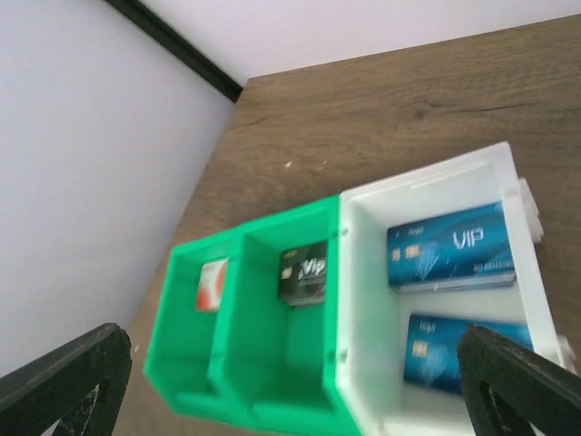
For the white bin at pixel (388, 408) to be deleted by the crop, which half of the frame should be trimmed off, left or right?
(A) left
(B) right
(B)
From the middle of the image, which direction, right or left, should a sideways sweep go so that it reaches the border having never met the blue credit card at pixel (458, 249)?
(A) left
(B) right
(A)
